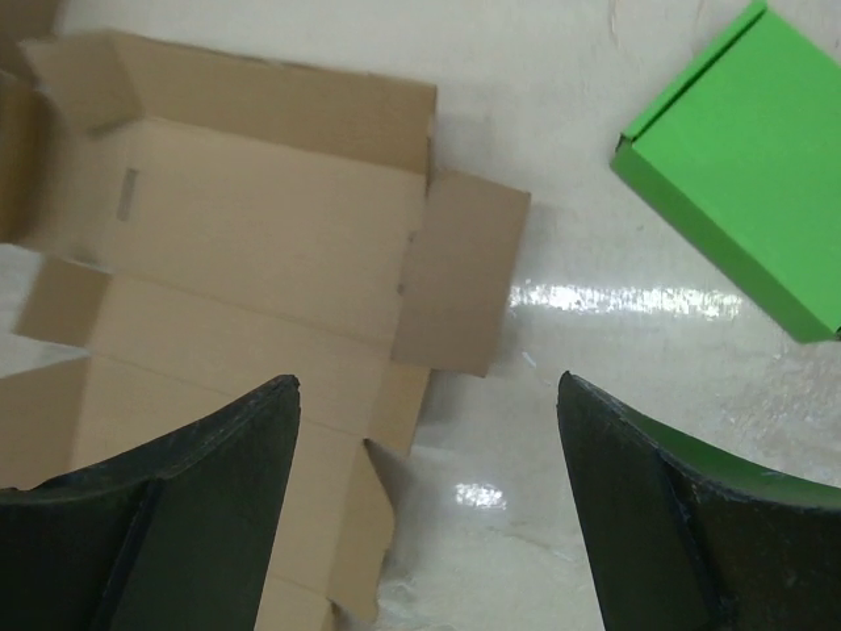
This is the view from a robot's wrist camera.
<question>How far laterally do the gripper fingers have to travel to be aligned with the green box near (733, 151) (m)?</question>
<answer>0.132 to the right</answer>
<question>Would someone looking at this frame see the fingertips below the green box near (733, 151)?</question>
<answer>yes</answer>
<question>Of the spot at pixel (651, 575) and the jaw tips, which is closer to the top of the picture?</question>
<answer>the jaw tips</answer>
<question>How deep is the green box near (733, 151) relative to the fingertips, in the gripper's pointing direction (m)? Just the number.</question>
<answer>0.116</answer>
